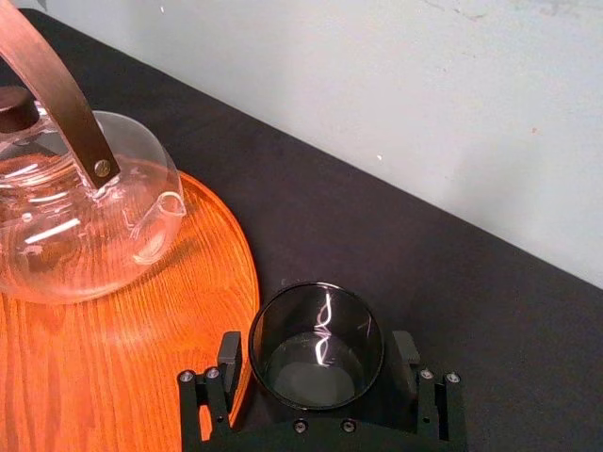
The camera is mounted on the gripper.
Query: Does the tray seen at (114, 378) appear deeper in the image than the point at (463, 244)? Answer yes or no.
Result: no
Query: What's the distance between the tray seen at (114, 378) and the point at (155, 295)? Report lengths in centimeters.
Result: Best guess: 5.8 cm.
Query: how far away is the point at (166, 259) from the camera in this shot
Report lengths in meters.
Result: Estimated at 0.278 m.
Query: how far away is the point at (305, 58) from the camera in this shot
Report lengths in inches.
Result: 12.8 in from the camera.
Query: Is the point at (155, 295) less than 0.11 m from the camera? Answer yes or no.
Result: no
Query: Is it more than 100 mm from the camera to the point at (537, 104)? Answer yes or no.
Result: yes
